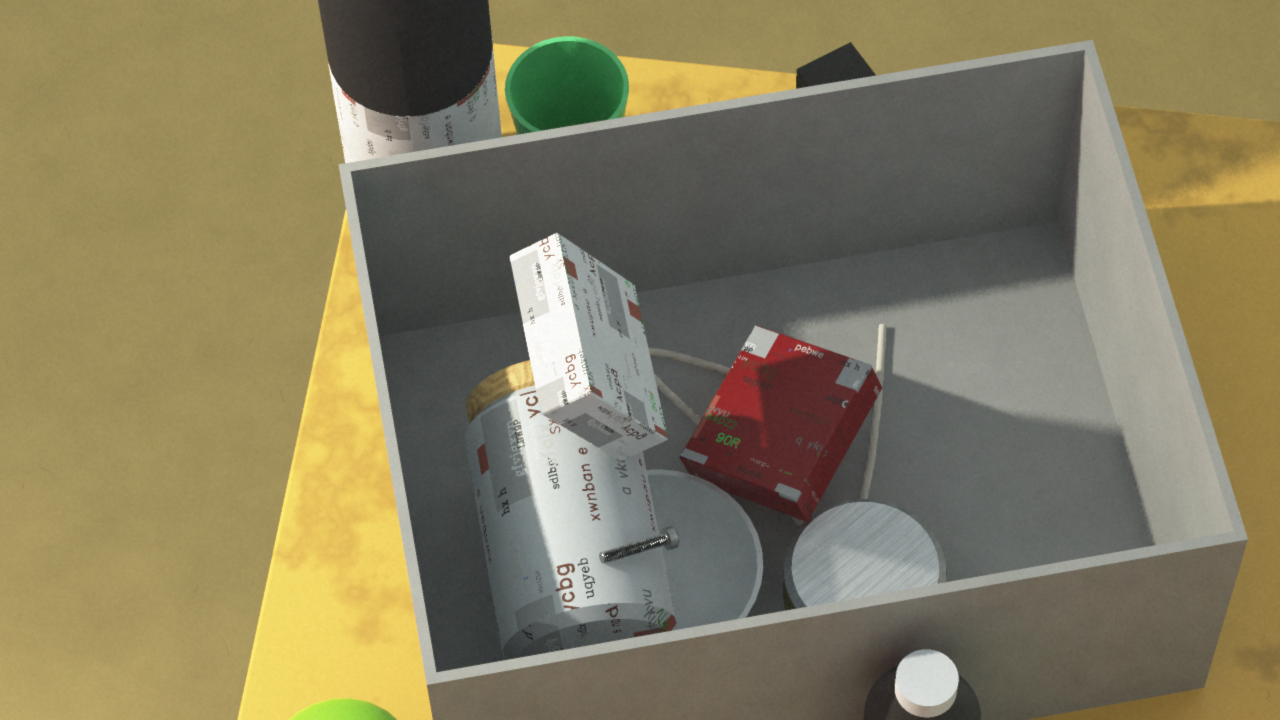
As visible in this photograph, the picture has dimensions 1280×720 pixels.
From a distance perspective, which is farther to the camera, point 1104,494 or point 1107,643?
point 1104,494

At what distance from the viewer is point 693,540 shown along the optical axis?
182.1 cm

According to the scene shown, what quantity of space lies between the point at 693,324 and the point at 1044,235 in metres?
0.207

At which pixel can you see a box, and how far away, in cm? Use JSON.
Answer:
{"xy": [781, 422], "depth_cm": 179.5}

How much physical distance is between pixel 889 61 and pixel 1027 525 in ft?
3.228

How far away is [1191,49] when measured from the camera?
2.755 metres

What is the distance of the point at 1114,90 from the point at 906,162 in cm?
93.1

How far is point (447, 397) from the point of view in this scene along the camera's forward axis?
1.875 metres

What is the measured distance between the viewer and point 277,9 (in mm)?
2793

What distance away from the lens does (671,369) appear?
6.172 ft

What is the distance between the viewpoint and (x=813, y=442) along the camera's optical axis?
178.3cm

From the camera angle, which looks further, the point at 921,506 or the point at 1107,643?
the point at 921,506

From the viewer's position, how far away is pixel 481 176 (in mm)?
1778

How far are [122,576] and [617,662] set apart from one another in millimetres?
986

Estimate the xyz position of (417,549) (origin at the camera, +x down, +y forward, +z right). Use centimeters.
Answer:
(10.2, 182.8, -12.0)

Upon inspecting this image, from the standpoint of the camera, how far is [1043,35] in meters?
2.765

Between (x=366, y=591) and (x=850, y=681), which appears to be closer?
(x=850, y=681)

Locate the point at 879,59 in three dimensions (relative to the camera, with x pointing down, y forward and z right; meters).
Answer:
(-0.244, 2.756, 0.194)
